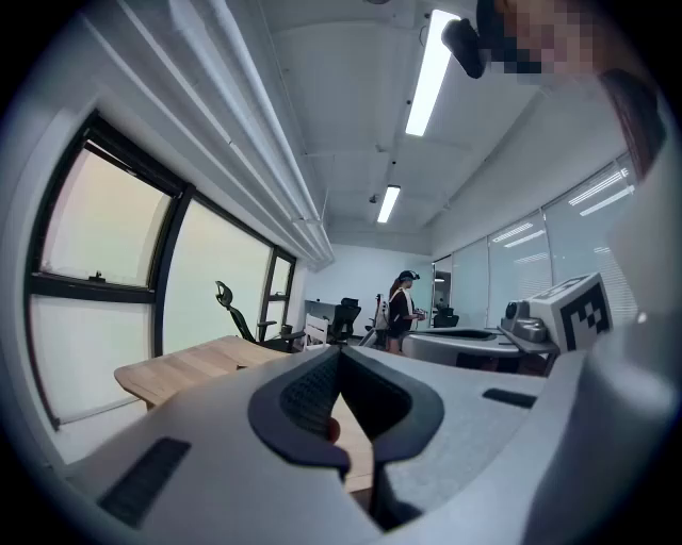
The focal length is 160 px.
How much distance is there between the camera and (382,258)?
439.3 cm

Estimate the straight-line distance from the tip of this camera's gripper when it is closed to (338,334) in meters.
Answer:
3.017

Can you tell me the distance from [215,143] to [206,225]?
2.433 feet

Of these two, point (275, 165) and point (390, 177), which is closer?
point (275, 165)

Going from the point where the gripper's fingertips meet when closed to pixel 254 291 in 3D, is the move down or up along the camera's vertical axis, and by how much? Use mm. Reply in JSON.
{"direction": "down", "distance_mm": 260}

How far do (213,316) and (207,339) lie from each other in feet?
0.816

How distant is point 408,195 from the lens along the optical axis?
3.245m

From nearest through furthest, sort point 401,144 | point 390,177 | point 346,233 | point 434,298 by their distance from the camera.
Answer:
point 401,144, point 390,177, point 434,298, point 346,233

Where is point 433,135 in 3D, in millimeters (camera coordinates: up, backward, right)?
(1943, -1720, 1329)

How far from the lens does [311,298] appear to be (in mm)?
4184

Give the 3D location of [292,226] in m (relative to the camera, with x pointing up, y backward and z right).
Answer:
(0.683, -2.389, -0.750)

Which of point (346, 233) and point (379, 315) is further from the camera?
point (346, 233)

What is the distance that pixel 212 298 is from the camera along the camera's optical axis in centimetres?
140.4

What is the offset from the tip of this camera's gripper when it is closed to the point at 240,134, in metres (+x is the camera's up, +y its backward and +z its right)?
(0.887, -0.602, -0.625)

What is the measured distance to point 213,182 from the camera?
2.994ft

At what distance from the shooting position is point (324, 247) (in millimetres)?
3272

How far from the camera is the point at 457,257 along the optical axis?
306.7 centimetres

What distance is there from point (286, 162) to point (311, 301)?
11.343 ft

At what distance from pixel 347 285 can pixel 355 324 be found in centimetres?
102.4

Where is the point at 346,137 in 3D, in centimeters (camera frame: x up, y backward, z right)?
(191.6, -193.5, 8.6)

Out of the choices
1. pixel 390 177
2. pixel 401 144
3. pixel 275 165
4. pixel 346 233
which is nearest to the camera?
pixel 275 165

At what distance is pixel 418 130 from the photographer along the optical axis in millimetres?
1251

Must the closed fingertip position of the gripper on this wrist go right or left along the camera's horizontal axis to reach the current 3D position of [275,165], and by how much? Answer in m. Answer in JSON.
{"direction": "left", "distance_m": 0.512}

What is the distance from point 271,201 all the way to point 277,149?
894mm

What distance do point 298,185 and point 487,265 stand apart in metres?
3.028

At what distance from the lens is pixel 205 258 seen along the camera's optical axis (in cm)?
126.1

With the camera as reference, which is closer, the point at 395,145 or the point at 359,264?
the point at 395,145
